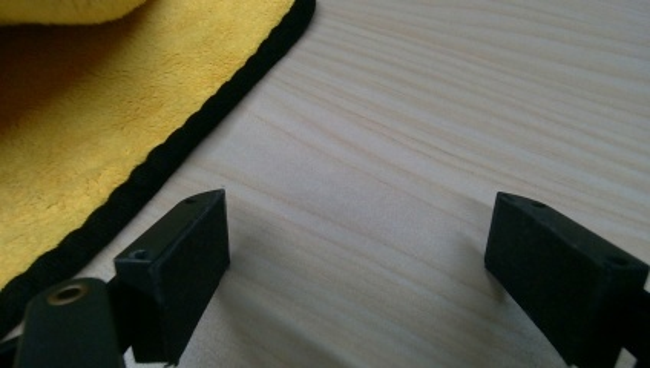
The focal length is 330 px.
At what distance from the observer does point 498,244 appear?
0.272ft

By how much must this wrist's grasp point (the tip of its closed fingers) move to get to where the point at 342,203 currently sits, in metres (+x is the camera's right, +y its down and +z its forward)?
(-0.003, 0.000, 0.002)

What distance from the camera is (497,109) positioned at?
133mm

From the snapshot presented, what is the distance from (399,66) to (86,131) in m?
0.128

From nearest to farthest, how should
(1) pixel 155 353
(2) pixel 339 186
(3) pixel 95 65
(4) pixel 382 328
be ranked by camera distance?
(1) pixel 155 353
(4) pixel 382 328
(2) pixel 339 186
(3) pixel 95 65

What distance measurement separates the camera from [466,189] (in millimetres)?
116

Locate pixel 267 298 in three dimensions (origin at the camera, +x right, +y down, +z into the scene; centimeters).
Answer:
(-1.7, 3.4, 9.9)

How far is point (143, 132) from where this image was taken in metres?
0.124

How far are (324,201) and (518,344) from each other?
71mm

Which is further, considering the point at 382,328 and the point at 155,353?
the point at 382,328

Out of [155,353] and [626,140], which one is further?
[626,140]

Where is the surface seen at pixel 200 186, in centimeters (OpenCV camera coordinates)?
(-4.4, 0.1, 11.7)

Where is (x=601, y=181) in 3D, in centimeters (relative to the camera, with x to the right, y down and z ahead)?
(9.8, -0.1, 11.7)

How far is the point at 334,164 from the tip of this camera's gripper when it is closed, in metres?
0.017

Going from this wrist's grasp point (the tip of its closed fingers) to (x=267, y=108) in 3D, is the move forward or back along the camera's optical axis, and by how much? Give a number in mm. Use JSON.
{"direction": "forward", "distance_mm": 22}

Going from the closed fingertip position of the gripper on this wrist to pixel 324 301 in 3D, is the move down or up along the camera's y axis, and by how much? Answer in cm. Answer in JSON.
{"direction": "down", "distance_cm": 2.8}

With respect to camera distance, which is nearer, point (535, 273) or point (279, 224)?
point (535, 273)

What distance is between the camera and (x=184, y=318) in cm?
6.7

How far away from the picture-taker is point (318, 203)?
0.374ft

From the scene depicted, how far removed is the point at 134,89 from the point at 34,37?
0.062 metres

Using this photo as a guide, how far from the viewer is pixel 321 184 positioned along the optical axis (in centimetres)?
11.7

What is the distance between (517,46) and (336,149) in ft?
0.330

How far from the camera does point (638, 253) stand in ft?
0.346

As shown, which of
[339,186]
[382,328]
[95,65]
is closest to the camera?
[382,328]

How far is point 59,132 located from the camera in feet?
0.407

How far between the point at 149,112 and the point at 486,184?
0.129m

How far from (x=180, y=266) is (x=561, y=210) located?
119 millimetres
